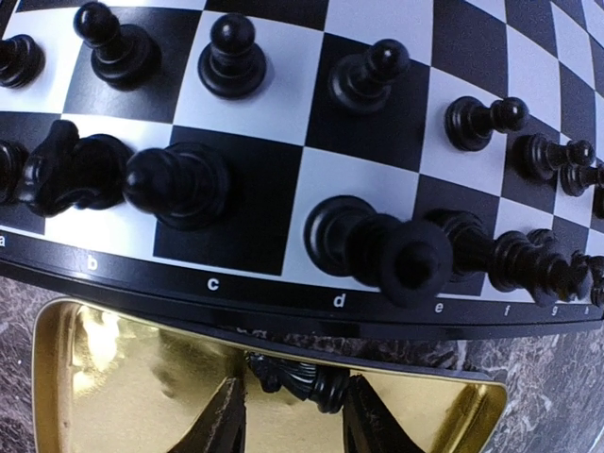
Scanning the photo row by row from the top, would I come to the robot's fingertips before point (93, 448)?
Yes.

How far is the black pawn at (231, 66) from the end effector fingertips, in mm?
Distance is 92 mm.

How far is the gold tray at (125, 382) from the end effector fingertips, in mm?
Distance is 56 mm.

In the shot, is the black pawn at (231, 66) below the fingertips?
No.

